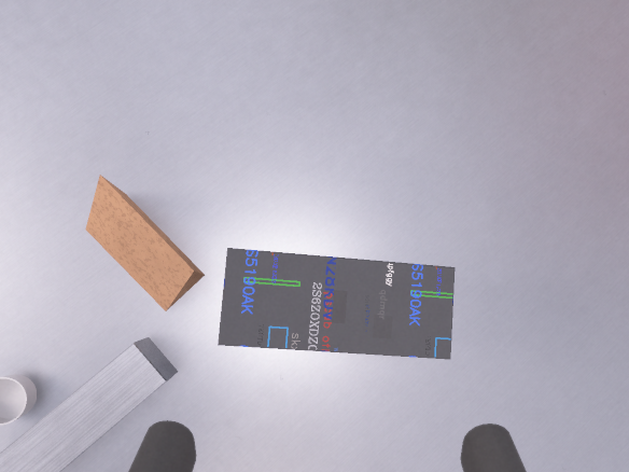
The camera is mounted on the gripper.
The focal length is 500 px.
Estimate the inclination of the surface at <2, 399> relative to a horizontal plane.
0°
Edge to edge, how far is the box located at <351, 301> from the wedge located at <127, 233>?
20 millimeters
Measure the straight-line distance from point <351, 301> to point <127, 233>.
154 millimeters
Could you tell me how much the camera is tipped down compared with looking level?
81°
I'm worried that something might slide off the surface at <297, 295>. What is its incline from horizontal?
0°
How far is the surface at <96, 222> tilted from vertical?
32°
